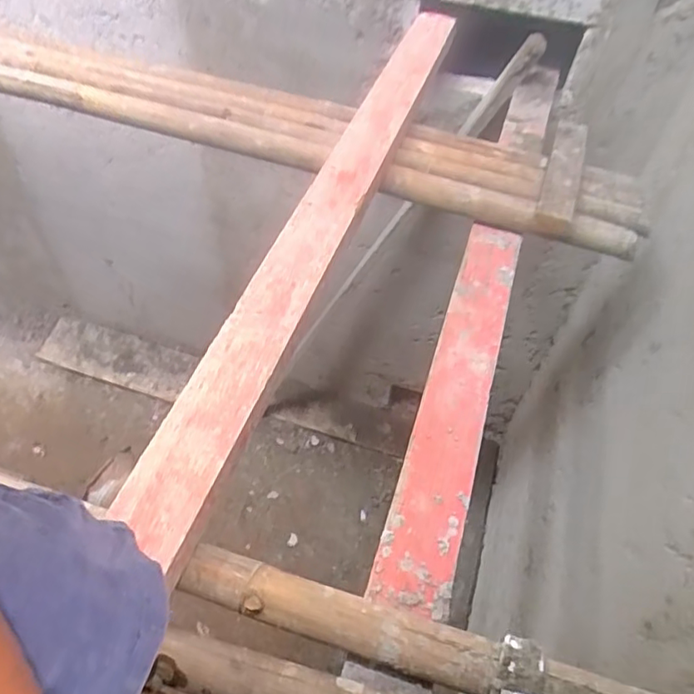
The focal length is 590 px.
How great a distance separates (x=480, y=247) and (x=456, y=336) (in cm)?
19.9

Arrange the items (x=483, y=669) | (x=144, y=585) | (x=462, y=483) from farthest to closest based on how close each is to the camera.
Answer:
1. (x=462, y=483)
2. (x=483, y=669)
3. (x=144, y=585)

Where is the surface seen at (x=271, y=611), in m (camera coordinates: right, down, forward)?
(-0.078, 0.273, 0.611)

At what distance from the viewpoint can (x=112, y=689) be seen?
13.58 inches

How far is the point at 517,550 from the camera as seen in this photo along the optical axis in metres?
1.788

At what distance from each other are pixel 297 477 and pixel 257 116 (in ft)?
5.395

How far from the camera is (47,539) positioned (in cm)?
34.3

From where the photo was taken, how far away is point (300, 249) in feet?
2.869

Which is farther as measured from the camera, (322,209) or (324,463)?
(324,463)

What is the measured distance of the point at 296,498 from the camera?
2446 millimetres

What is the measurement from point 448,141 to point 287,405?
1.706 m

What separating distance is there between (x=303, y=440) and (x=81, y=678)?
228.9 cm

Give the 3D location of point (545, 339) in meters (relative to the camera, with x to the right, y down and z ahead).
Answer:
(0.697, -0.028, 2.073)

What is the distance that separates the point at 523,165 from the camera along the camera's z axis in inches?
44.07

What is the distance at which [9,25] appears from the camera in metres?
1.760

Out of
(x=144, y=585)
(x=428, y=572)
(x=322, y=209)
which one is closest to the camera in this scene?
(x=144, y=585)

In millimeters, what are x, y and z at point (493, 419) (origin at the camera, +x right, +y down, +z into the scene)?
(623, 309, 2505)

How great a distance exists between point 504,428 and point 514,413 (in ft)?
0.340

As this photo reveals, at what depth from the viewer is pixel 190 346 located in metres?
2.788

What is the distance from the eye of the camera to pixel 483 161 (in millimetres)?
1105

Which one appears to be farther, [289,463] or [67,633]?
[289,463]

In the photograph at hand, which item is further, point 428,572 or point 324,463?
point 324,463

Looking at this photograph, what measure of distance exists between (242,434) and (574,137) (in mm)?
863
